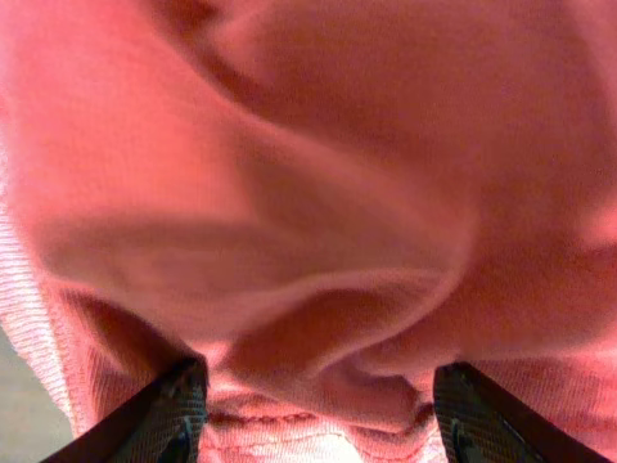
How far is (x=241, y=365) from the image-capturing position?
0.310ft

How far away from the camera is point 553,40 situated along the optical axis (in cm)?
7.2

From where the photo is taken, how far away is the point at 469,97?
0.076 metres

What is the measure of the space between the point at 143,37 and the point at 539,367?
0.349 ft

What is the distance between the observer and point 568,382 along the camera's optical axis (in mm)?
94

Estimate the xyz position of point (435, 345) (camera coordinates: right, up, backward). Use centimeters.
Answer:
(2.8, -2.5, -9.1)

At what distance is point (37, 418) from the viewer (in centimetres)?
10.2

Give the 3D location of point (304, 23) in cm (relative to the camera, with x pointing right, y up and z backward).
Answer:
(-0.1, 3.6, -7.2)

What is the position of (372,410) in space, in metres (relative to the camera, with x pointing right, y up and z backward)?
(0.015, -0.042, -0.097)

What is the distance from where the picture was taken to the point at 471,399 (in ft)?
0.243

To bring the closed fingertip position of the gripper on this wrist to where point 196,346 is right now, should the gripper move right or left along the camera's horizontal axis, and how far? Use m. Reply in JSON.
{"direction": "left", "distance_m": 0.027}

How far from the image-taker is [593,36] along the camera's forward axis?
0.234 ft

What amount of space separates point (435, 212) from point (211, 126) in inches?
1.82

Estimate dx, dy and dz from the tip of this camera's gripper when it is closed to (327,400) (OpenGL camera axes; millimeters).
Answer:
(3, -5, 0)

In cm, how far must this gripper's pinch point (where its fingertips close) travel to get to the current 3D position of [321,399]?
0.5

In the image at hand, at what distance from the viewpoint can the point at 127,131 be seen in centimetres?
8.0

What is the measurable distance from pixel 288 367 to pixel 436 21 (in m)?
0.075

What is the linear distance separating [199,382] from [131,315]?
2.1cm

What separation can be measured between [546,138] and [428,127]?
2.3cm

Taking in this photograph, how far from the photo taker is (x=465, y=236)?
0.084 m
